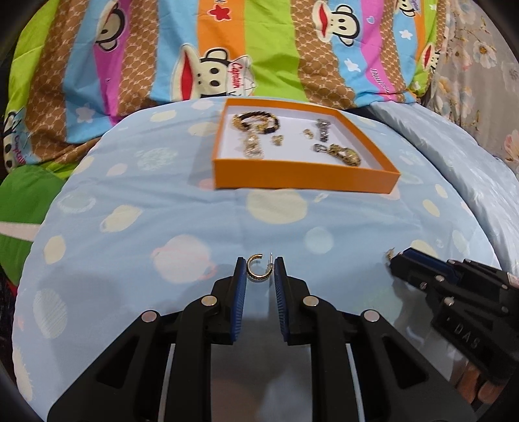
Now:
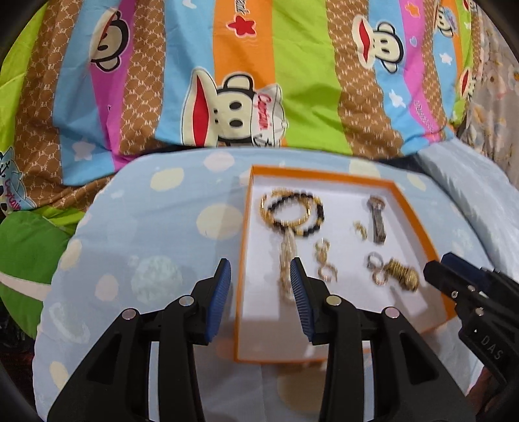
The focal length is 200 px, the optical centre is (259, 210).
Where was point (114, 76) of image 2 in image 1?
[113, 55]
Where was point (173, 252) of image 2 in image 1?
[170, 144]
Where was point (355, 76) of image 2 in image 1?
[313, 48]
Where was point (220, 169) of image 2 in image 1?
[203, 108]
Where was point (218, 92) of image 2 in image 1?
[201, 61]
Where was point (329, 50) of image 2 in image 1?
[291, 29]
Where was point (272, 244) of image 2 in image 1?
[241, 136]
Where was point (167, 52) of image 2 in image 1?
[160, 34]
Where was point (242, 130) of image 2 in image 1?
[220, 88]
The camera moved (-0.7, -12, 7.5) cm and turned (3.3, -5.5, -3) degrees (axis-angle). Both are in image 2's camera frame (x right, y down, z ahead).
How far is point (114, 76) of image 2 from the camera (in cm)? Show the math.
Same point in image 1: (113, 55)
Lens distortion: too large to triangulate
Depth ≈ 31.0 cm
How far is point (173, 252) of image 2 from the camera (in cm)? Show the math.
Same point in image 1: (170, 144)
Lens distortion: too large to triangulate
Depth ≈ 17.8 cm
